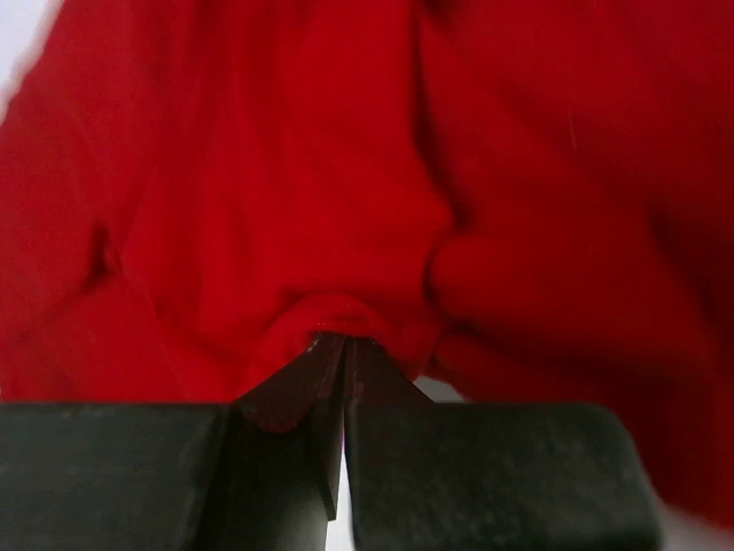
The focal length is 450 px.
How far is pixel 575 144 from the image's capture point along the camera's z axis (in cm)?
10.1

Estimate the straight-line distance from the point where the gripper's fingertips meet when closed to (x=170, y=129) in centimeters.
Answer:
11.5

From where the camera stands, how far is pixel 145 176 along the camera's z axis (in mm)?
199

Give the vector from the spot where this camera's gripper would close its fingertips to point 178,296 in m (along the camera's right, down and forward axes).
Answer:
(-0.073, -0.011, 0.038)

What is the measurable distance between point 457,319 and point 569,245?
3.4 centimetres

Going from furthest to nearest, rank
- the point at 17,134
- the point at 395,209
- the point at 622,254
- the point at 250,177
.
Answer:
the point at 17,134 → the point at 250,177 → the point at 395,209 → the point at 622,254

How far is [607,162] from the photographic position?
0.320 feet

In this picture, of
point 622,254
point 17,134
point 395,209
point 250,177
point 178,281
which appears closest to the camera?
point 622,254

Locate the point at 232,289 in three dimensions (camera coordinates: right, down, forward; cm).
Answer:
(-5.0, 0.3, 16.5)

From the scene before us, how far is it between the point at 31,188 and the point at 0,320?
0.283 ft

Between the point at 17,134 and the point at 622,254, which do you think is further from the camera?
the point at 17,134

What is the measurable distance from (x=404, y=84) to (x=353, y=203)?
0.114ft

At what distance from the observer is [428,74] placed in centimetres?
11.8

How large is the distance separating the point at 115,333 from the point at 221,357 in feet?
0.319

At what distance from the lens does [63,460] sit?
3.1 cm

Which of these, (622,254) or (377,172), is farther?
(377,172)

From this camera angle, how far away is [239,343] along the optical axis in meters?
0.170

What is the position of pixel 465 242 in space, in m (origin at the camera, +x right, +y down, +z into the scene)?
(0.025, -0.010, 0.114)

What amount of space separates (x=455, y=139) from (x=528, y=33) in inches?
1.11

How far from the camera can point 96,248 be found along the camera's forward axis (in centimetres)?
23.4

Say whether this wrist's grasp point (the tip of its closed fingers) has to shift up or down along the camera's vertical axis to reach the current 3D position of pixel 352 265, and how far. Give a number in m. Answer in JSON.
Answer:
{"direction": "up", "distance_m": 0.021}

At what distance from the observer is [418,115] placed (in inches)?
4.74

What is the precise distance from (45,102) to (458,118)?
0.231 metres

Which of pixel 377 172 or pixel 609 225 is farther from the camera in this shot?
pixel 377 172

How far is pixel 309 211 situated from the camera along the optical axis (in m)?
0.141

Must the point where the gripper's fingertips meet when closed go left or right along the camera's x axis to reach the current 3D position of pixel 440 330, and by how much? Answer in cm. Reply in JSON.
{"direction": "right", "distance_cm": 2.6}

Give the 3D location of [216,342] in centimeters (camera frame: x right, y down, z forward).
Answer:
(-6.0, 2.4, 17.7)
